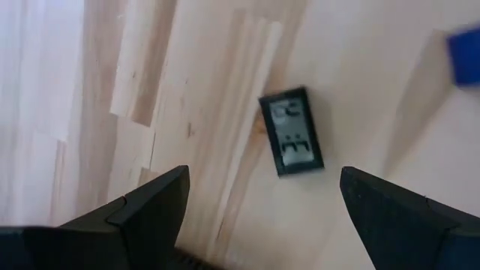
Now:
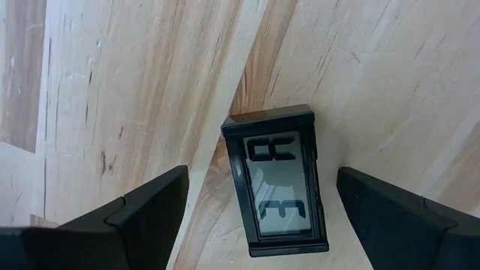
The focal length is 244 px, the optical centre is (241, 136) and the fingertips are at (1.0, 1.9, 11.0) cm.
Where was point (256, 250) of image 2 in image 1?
[281, 173]
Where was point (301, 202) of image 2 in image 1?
[305, 141]
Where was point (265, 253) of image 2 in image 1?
[287, 174]
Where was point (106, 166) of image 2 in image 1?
[190, 132]
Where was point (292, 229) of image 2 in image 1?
[302, 159]
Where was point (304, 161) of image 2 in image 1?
[304, 116]
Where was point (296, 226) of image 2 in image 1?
[304, 156]
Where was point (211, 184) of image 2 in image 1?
[252, 139]
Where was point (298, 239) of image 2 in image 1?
[306, 163]
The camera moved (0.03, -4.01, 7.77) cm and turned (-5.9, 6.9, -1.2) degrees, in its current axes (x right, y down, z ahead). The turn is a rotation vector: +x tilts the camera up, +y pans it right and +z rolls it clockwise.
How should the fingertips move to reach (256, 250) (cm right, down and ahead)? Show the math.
In image 1: (281, 173)
Lens distortion: small
Corrected for the turn = (281, 173) rotated by (5.9, -6.9, 1.2) degrees = (250, 148)
Disparity in y = 148 - 250 = -102 px
Pixels from centre = 148 - 136 = 12 px
Depth = (focal length · move down - pixels from centre · move ahead) / disparity = (244 · (-4.01) - 12 · 7.77) / (-102) = (-978.44 - 93.24) / (-102) = -1071.68 / (-102) = 10.5 cm
Right of the camera = (x - centre x) · depth / focal length = (256 - 241) · 10.5 / 244 = 0.6 cm
Down from the camera = (y - centre y) · depth / focal length = (250 - 136) · 10.5 / 244 = 4.9 cm
From the fingertips = (right, down, depth) - fingertips = (0.6, 4.9, 10.5) - (1.0, 1.9, 11.0) = (-0.4, 3.0, -0.5) cm
Would closing now pinch that exact spot? no
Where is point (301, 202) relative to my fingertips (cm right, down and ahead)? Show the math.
In image 1: (305, 141)
Lens distortion: small
Corrected for the turn = (305, 141) rotated by (5.9, -6.9, 1.2) degrees = (275, 117)
Disparity in y = 117 - 202 = -85 px
Pixels from centre = 117 - 136 = -19 px
Depth = (focal length · move down - pixels from centre · move ahead) / disparity = (244 · (-4.01) - (-19) · 7.77) / (-85) = (-978.44 - (-147.63)) / (-85) = -830.81 / (-85) = 9.8 cm
Right of the camera = (x - centre x) · depth / focal length = (301 - 241) · 9.8 / 244 = 2.4 cm
Down from the camera = (y - centre y) · depth / focal length = (202 - 136) · 9.8 / 244 = 2.7 cm
From the fingertips = (right, down, depth) - fingertips = (2.4, 2.7, 9.8) - (1.0, 1.9, 11.0) = (1.4, 0.8, -1.2) cm
Would closing now pinch that exact spot? yes
